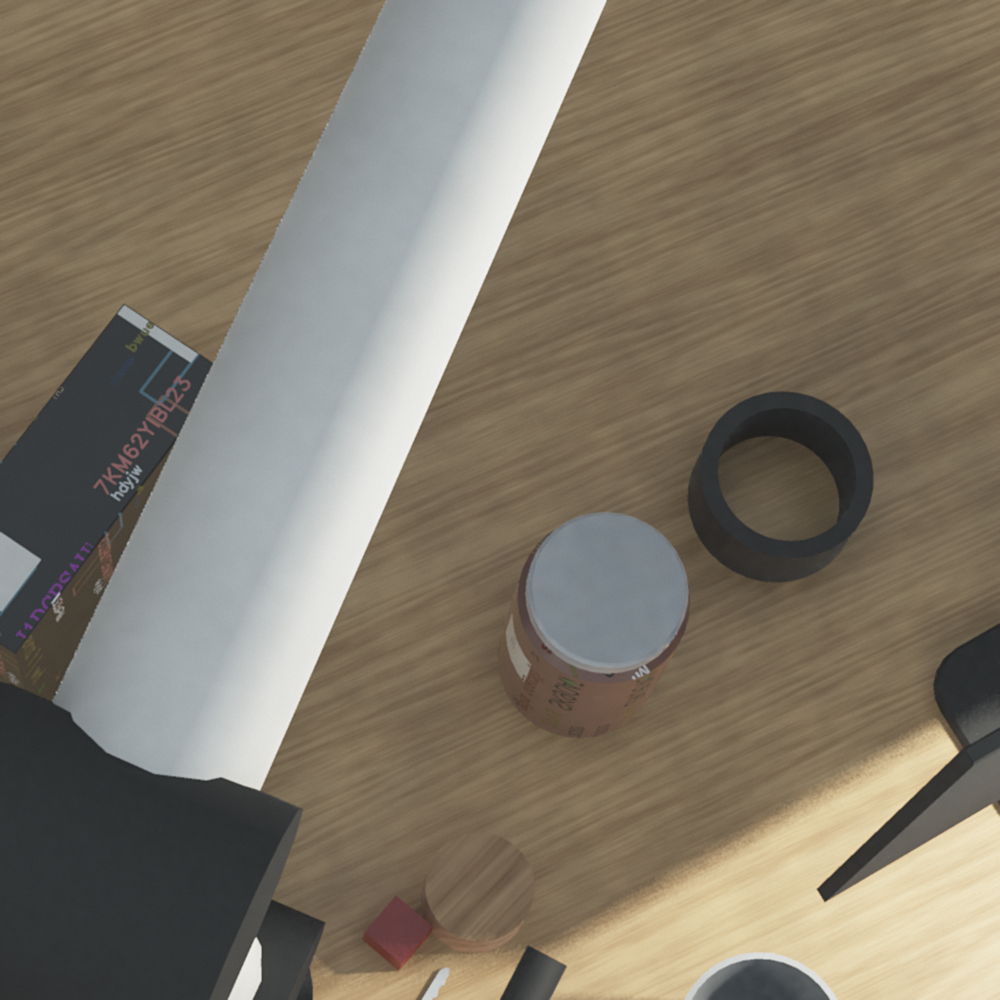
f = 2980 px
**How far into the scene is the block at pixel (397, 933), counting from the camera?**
~1.55 m

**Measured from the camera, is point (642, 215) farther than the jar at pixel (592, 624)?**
yes

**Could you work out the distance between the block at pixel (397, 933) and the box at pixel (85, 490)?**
~0.31 m

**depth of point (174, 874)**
~0.88 m

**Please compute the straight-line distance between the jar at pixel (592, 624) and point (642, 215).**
~0.32 m

